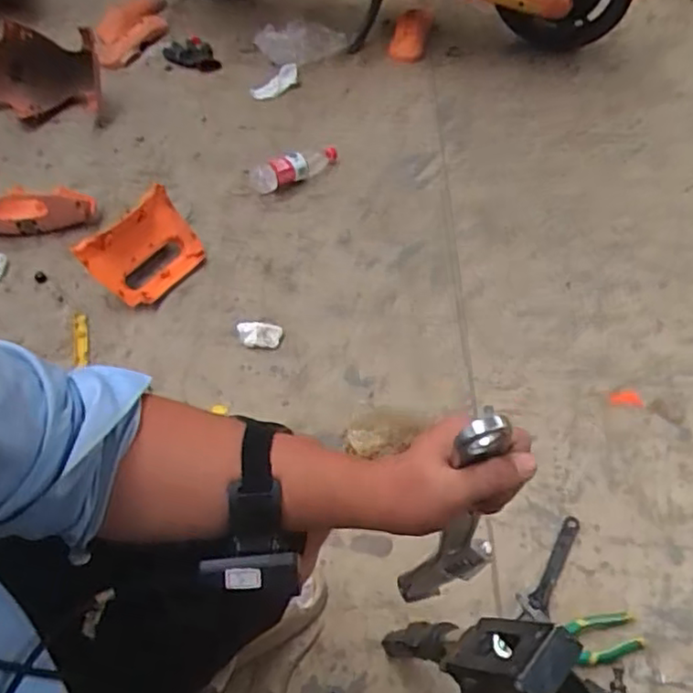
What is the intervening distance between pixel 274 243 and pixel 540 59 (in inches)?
38.39

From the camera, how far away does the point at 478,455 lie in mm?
435

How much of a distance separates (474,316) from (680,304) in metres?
0.390

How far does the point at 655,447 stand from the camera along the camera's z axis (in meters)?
1.104

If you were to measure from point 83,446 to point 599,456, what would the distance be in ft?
2.984

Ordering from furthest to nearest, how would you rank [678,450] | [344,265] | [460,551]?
[344,265] → [678,450] → [460,551]

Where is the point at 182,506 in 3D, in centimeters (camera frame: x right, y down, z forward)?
(-11.6, 11.3, 47.5)

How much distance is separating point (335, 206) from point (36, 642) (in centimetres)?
119.9

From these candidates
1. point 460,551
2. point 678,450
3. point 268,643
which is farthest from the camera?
point 678,450

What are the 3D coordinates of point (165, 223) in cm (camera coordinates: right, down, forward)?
(-37.3, -25.4, 138.3)

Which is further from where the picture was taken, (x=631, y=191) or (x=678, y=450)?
(x=631, y=191)

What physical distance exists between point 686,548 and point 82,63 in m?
1.712

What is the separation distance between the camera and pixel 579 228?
144.2cm

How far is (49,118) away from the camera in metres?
1.716

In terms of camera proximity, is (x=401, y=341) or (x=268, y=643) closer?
(x=268, y=643)

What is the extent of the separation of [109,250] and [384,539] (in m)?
0.775

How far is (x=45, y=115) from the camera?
172.4cm

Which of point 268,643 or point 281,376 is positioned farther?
point 281,376

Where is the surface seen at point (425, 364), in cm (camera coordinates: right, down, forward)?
(14.5, 3.3, 123.0)

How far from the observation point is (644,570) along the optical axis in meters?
0.979

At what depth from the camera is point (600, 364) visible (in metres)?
1.207

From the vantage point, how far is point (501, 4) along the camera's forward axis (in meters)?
1.753

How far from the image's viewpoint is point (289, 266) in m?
1.407
